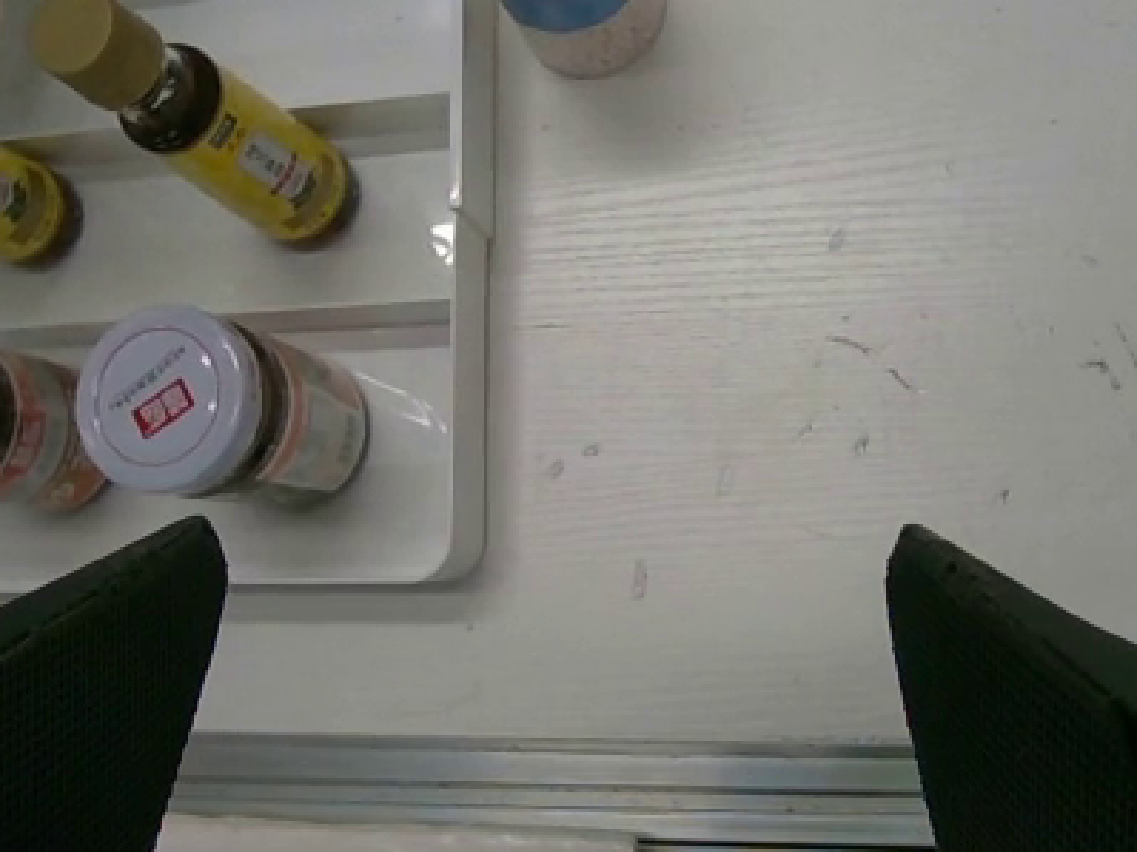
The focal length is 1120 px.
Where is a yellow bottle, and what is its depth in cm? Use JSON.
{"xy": [272, 169], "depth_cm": 39.0}
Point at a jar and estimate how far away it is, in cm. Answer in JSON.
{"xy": [195, 403], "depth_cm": 34.8}
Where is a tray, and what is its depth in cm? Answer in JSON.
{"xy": [343, 4], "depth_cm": 46.5}
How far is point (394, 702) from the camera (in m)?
0.425
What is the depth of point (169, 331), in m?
0.354
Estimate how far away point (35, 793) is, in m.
0.103
